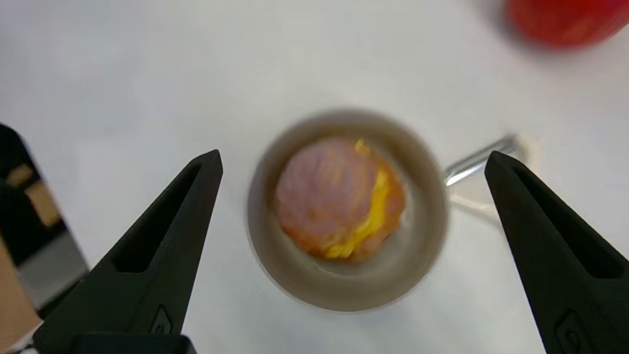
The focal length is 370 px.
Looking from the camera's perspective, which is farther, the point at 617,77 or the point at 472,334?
the point at 617,77

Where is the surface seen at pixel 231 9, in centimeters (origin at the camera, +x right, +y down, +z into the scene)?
(-7.2, -14.5, 31.8)

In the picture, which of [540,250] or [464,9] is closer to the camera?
[540,250]

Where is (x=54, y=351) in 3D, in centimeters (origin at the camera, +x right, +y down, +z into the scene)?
(-4.3, 2.9, 6.1)

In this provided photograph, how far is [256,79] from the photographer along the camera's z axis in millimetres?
299

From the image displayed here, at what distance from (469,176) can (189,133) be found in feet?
0.712

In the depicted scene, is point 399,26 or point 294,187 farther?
point 399,26

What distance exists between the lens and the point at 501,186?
4.59 inches

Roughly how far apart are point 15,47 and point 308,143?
295 millimetres

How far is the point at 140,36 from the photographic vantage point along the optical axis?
0.321 metres

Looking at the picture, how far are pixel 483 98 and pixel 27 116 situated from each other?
373mm

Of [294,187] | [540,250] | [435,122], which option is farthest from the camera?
[435,122]

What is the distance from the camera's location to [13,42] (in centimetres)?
33.3

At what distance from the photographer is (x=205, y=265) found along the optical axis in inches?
10.46

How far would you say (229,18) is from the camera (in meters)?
0.317

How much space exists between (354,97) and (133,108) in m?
0.182

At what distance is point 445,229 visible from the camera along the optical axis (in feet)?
0.688

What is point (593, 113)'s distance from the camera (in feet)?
0.862

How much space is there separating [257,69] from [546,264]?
260 millimetres

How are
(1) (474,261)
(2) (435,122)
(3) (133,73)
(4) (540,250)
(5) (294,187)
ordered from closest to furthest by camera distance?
(4) (540,250) → (5) (294,187) → (1) (474,261) → (2) (435,122) → (3) (133,73)

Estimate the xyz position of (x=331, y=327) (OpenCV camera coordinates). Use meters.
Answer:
(0.012, 0.103, 0.248)

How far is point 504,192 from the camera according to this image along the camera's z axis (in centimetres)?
11.4

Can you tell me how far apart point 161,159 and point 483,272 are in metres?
0.252
